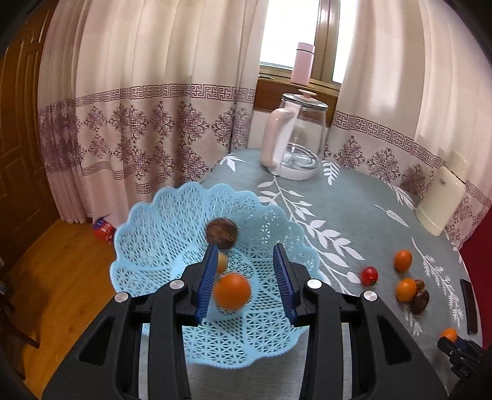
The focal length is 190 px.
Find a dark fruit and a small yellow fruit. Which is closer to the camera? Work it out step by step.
Dark fruit: pixel (221, 232), depth ≈ 23.4 cm
Small yellow fruit: pixel (223, 258), depth ≈ 20.5 cm
Comparison: 20.5 < 23.4
Closer: small yellow fruit
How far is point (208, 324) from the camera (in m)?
0.156
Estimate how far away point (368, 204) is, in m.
0.392
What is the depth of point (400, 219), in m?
0.359
